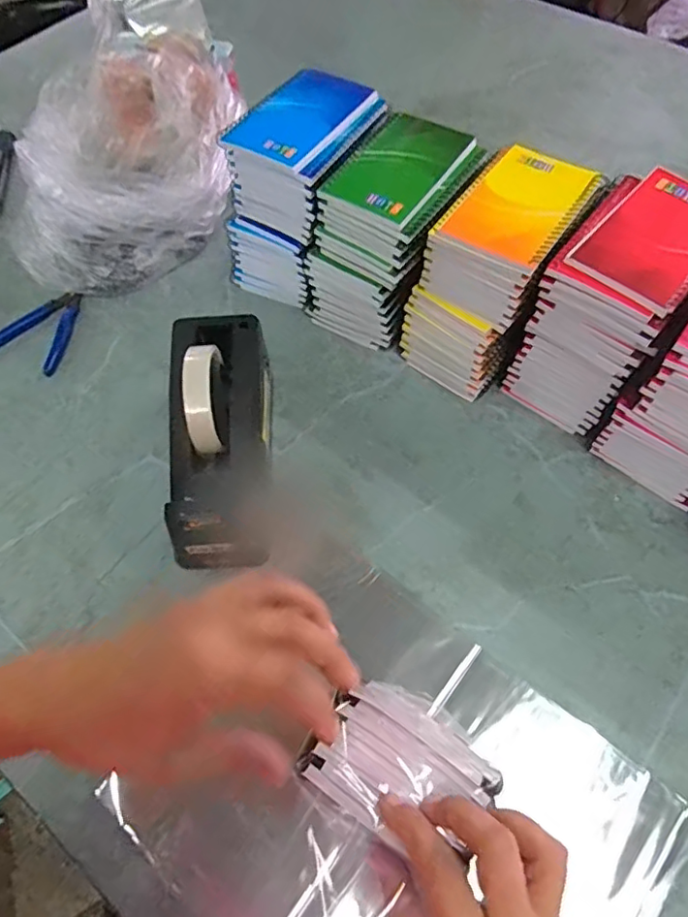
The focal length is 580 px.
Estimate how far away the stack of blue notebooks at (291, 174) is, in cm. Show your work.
Endpoints: (326, 73), (237, 286)
Real size ≈ 23.3 cm
Apparent size = sqrt((326 - 237)^2 + (286 - 73)^2) = 231 px
Distance = focal length * real size / apparent size = 580 * 23.3 / 231 = 58.5 cm
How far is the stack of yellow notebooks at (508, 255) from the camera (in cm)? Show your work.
Endpoints: (547, 154), (423, 376)
Real size ≈ 23.1 cm
Apparent size = sqrt((547 - 423)^2 + (376 - 154)^2) = 254 px
Distance = focal length * real size / apparent size = 580 * 23.1 / 254 = 52.7 cm
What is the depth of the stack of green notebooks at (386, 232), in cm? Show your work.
Endpoints: (429, 121), (325, 329)
Real size ≈ 22.5 cm
Apparent size = sqrt((429 - 325)^2 + (329 - 121)^2) = 233 px
Distance = focal length * real size / apparent size = 580 * 22.5 / 233 = 56.0 cm
